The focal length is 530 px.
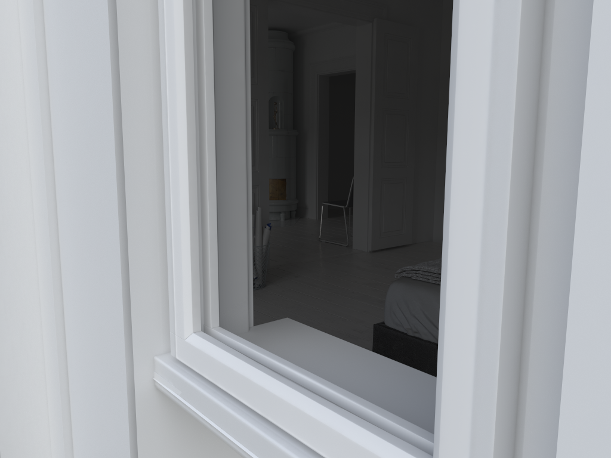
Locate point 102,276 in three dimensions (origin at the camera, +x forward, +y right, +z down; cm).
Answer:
(129, -50, 12)

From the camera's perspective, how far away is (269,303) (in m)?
3.74

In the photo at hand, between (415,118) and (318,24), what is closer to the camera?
(415,118)

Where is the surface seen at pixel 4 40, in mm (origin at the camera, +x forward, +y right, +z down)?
(1546, -880, -546)

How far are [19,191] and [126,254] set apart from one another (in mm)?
1123

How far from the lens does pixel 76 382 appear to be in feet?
5.12

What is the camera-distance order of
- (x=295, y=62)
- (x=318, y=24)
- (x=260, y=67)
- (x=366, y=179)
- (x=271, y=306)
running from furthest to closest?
1. (x=295, y=62)
2. (x=318, y=24)
3. (x=366, y=179)
4. (x=260, y=67)
5. (x=271, y=306)

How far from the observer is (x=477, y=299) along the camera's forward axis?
337mm

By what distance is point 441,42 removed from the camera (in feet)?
19.6

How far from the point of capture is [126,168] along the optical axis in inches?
26.1

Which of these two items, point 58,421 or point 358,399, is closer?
point 358,399

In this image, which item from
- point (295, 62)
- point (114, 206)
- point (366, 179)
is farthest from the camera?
point (295, 62)

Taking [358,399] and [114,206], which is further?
[114,206]

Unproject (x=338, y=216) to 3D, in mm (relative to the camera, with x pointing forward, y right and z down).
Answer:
(8482, 531, -176)

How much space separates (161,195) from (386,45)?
5072 mm

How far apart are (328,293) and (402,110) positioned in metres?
2.48

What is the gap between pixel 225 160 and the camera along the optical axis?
75 centimetres

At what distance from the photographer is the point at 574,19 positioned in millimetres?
298

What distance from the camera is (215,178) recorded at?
2.15 ft

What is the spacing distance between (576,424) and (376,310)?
11.1ft

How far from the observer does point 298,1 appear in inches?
182

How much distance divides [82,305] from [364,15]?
4.49 m

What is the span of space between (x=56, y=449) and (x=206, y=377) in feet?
4.55
